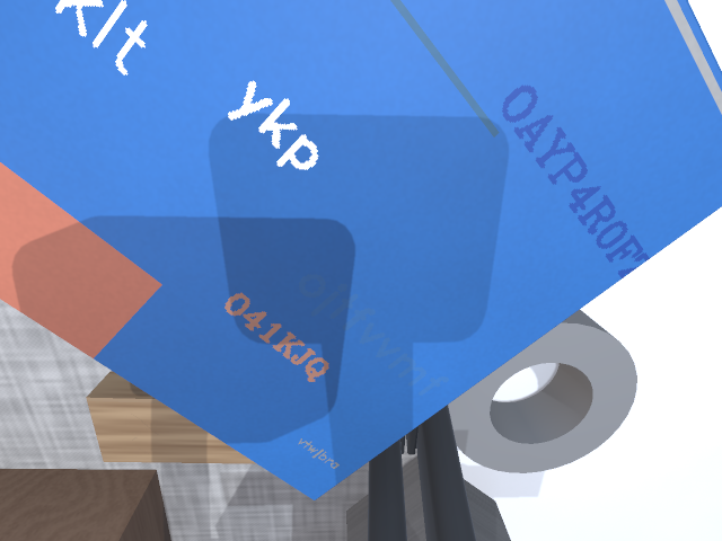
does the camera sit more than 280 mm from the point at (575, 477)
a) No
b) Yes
a

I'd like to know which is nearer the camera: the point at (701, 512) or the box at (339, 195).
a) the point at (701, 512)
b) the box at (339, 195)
b

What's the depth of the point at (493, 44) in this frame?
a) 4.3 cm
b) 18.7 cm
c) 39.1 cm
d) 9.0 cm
a

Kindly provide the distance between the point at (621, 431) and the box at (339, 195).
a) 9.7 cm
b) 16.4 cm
b

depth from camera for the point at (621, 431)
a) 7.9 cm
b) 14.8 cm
b

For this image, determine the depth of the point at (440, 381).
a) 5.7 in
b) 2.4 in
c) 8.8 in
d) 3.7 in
b

